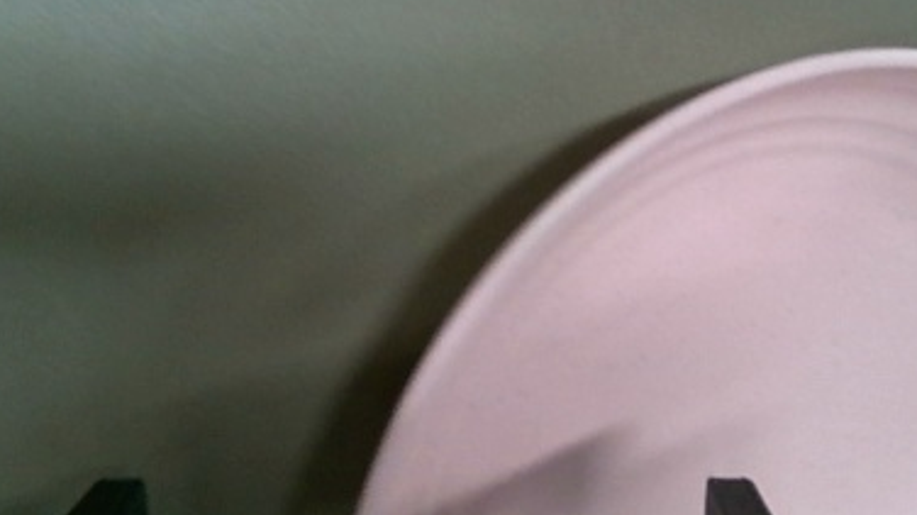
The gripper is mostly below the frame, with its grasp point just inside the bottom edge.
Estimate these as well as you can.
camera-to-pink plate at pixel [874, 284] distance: 194mm
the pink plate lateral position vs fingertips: 90mm to the right
